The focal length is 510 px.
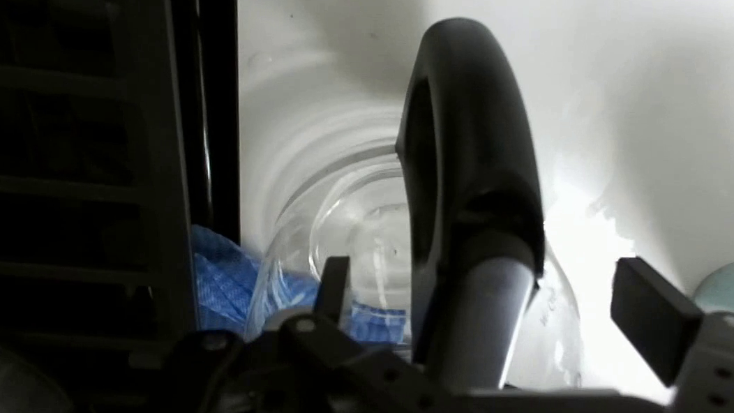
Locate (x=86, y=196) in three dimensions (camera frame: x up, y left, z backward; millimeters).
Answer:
(5, 128, -238)

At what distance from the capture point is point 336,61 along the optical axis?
240 mm

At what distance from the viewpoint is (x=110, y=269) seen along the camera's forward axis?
0.860 ft

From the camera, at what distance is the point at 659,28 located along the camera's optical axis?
0.756 ft

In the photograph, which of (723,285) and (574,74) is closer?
(574,74)

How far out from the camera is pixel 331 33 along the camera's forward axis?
23.3 centimetres

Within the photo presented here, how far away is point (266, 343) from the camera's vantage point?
11.6 centimetres

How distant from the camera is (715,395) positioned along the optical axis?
0.273ft

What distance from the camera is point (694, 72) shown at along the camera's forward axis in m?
0.241

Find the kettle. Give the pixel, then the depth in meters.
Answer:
(370, 241), 0.294 meters

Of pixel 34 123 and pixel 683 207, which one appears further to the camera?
pixel 683 207

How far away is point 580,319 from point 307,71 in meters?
0.235

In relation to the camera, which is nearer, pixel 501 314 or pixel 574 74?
pixel 501 314

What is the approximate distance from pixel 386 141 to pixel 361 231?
5.6 centimetres

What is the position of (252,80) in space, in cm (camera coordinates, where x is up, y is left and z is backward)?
(6.0, 5.4, -24.6)

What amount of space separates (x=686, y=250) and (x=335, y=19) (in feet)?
0.797

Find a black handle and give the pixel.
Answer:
[485,115]

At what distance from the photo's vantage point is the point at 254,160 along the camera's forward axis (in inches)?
10.58
